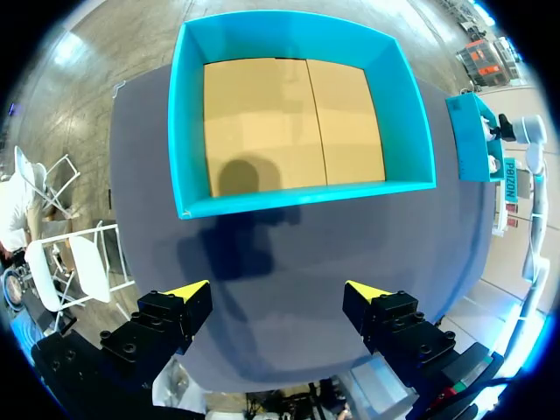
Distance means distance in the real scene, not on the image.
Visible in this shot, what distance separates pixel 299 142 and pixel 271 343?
18.28 inches

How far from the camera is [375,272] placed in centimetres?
39.1

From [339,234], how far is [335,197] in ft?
0.598

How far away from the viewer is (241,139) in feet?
0.989

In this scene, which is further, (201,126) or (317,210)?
(317,210)

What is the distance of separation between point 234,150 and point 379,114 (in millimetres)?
316

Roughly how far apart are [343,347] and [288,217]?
1.450 ft

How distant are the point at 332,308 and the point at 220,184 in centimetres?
36.9

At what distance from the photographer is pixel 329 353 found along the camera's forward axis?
0.421 meters

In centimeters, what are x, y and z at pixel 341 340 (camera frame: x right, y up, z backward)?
(18.1, -36.2, -41.7)

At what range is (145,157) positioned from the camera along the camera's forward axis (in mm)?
281

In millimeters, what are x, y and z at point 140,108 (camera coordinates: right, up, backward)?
(-290, 222, -259)

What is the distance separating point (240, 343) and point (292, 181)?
0.402 meters

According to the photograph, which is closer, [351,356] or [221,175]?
[221,175]

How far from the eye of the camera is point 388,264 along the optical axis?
0.393m

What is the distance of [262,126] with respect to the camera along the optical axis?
30.2 centimetres

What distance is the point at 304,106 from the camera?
30.6cm

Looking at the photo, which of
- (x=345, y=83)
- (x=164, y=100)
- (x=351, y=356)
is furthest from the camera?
(x=351, y=356)

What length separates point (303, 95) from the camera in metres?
0.302

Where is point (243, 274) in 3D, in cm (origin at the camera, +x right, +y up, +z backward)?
(-6.8, -11.7, -34.4)

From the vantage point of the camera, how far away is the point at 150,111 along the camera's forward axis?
0.266m

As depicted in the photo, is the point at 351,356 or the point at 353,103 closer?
the point at 353,103

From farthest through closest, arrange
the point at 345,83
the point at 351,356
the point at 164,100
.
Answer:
the point at 351,356 > the point at 345,83 > the point at 164,100
